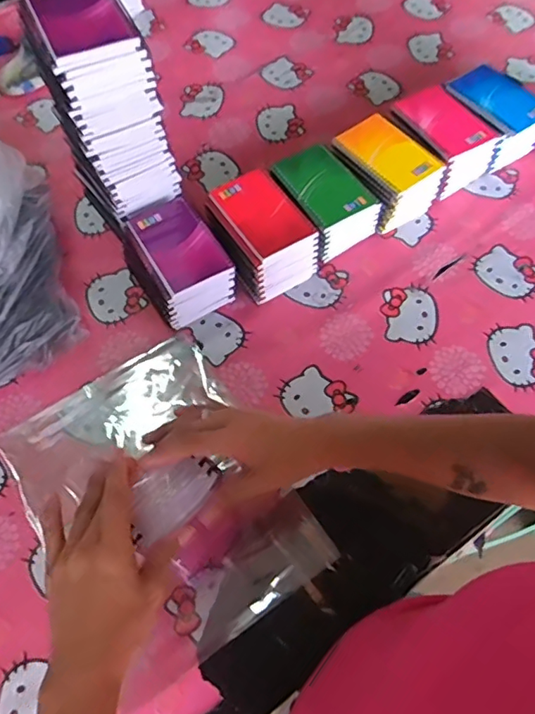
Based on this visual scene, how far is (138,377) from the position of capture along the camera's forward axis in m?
0.672

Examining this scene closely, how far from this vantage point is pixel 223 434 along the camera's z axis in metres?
0.455

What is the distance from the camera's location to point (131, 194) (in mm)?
678

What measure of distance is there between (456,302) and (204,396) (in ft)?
1.172

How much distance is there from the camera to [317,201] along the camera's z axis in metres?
0.702

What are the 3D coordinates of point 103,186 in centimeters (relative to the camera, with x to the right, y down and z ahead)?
(-19.9, -20.6, 65.5)

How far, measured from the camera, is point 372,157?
753 millimetres

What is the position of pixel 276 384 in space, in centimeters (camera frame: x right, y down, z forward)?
(1.1, 3.3, 66.4)

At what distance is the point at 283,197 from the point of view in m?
0.704

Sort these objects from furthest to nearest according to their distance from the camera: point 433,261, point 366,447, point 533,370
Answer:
point 433,261
point 533,370
point 366,447

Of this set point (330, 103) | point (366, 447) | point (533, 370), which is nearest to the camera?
point (366, 447)

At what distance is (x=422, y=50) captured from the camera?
0.987 meters

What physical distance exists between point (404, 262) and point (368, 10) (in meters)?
0.598

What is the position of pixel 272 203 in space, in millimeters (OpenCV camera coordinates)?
(6, -197, 696)

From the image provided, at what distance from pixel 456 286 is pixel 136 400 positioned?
447mm

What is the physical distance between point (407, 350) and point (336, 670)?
374mm

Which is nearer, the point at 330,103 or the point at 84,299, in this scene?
the point at 84,299

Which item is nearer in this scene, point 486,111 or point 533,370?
point 533,370

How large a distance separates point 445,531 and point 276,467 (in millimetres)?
234

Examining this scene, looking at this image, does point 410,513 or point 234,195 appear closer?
point 410,513

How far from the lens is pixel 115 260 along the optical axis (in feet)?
2.485

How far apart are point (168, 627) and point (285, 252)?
440mm

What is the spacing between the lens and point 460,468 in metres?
0.461
